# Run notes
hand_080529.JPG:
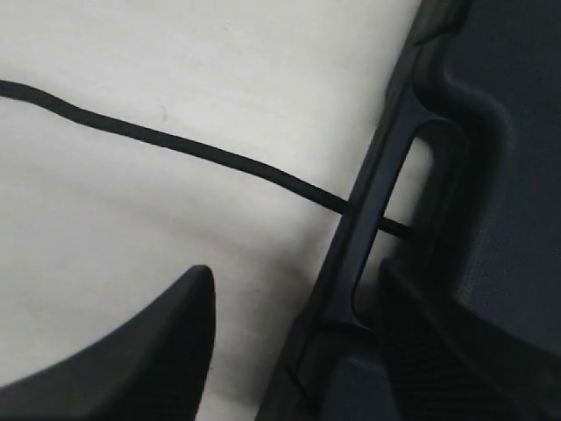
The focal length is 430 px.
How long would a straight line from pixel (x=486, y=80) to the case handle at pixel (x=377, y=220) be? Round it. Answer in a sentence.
Measured in 3D, the distance from pixel (x=486, y=80) to the case handle at pixel (x=377, y=220) is 0.07 m.

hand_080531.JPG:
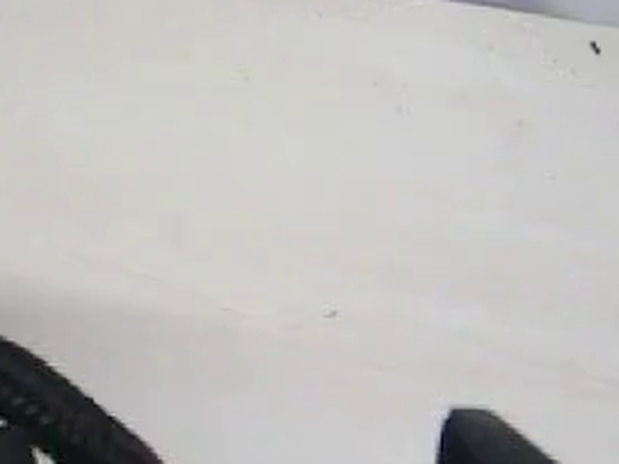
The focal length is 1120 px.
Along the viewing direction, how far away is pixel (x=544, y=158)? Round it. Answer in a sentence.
The range from the camera to pixel (x=544, y=158) is 0.45 m.

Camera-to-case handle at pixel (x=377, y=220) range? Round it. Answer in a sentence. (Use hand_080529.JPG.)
From where the picture was taken, the case handle at pixel (x=377, y=220) is about 0.18 m away.

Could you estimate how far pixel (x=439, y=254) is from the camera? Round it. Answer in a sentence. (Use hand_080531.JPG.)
The camera sees pixel (x=439, y=254) at a depth of 0.42 m.

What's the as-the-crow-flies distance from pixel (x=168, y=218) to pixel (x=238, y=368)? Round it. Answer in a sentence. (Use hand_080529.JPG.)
A string stretched from pixel (x=168, y=218) to pixel (x=238, y=368) would measure 0.08 m.

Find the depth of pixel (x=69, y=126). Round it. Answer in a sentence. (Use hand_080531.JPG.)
Pixel (x=69, y=126) has a depth from the camera of 0.42 m.

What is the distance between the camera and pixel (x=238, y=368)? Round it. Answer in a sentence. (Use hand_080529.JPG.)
In camera coordinates, pixel (x=238, y=368) has a depth of 0.22 m.

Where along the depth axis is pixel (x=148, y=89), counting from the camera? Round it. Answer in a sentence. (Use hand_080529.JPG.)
In camera coordinates, pixel (x=148, y=89) has a depth of 0.21 m.

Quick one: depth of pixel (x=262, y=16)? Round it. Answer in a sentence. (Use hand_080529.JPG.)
The distance from the camera to pixel (x=262, y=16) is 0.22 m.

